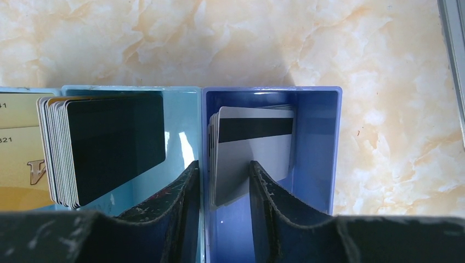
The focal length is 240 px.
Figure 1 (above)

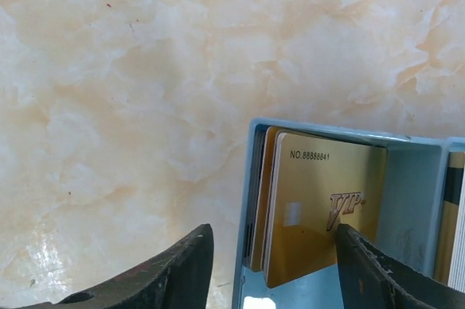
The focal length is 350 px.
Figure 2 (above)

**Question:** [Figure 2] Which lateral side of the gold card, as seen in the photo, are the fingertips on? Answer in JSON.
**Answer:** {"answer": "left"}

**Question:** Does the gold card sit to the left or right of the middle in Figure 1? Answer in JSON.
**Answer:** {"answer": "left"}

